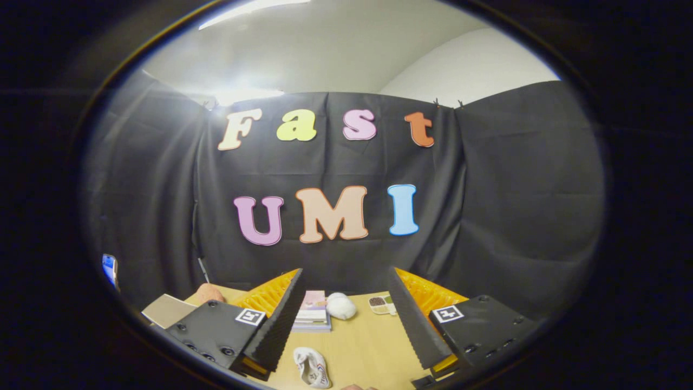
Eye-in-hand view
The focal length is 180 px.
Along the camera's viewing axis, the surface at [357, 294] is ninety-three centimetres out.
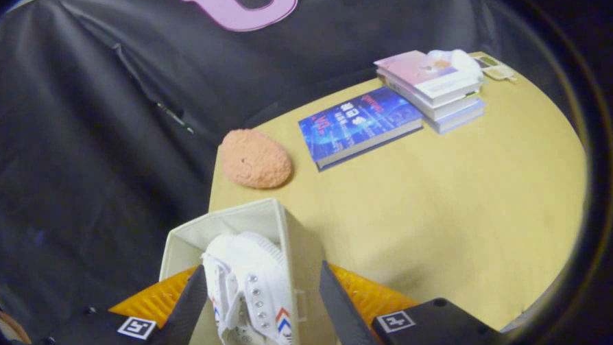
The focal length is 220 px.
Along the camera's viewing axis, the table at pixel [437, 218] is thirty-three centimetres out.
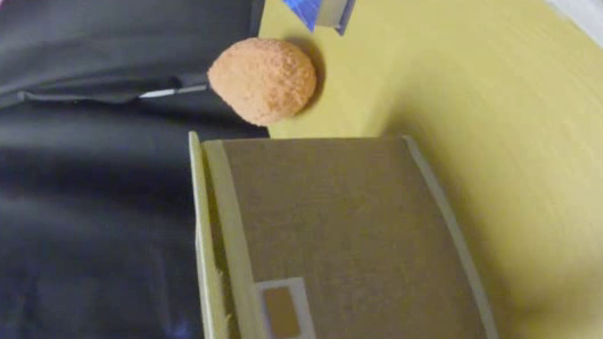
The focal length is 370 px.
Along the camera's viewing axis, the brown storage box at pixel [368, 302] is nineteen centimetres out.
